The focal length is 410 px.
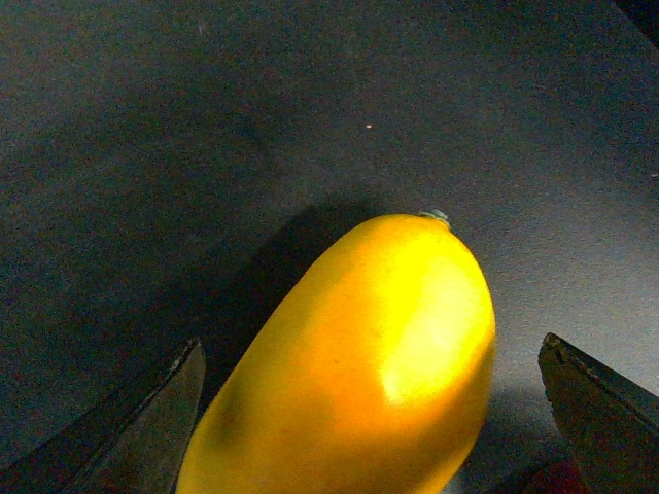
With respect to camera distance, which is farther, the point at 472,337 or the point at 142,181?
the point at 142,181

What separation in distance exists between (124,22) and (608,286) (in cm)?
20.2

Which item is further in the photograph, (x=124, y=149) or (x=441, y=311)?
(x=124, y=149)

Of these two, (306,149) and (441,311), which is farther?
(306,149)

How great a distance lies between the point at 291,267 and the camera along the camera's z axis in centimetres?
14.2

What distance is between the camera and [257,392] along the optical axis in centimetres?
8.8

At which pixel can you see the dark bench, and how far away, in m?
(155,124), 0.148 m

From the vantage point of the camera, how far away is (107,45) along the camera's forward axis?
15.2 cm

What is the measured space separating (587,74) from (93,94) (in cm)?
18.7

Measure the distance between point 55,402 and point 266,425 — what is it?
0.093 metres

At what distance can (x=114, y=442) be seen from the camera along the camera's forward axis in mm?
67

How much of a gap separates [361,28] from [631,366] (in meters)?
0.157

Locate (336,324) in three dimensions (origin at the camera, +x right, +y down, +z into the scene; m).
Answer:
(0.001, 0.016, 0.088)

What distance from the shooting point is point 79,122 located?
0.483ft

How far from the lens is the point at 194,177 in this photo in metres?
0.146

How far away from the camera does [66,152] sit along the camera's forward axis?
5.74 inches

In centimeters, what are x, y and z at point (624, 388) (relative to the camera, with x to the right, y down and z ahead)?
(5.6, 2.6, 7.7)

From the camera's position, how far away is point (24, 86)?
5.84 inches
